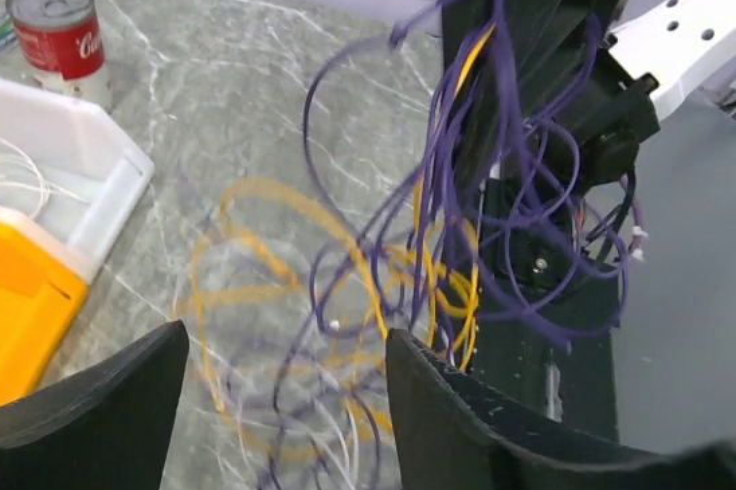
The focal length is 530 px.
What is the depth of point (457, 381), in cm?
10.2
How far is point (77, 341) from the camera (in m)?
0.38
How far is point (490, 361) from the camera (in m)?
0.41
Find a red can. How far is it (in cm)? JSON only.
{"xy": [54, 15], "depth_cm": 41.3}
